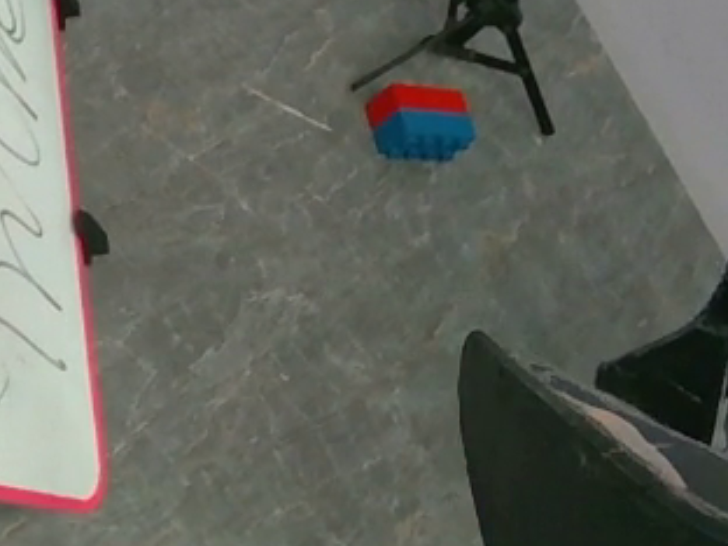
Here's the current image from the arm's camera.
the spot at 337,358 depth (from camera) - 61.1 cm
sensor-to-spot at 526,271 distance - 74.4 cm
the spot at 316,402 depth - 59.0 cm
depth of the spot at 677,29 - 92.3 cm
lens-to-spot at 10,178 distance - 44.8 cm
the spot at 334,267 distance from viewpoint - 64.0 cm
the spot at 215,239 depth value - 59.2 cm
